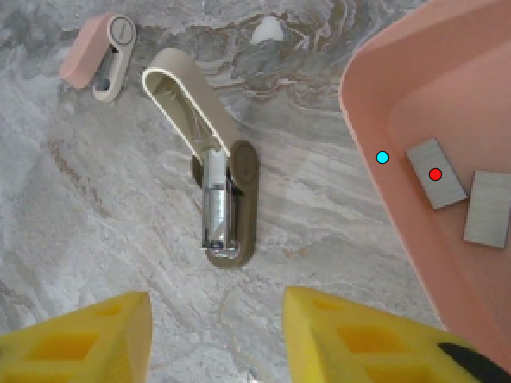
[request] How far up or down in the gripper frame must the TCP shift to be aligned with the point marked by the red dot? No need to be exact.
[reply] 1 cm up
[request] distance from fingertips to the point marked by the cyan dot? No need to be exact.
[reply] About 9 cm
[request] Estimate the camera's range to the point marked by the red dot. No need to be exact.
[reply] About 14 cm
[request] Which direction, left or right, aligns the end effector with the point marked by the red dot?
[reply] Right
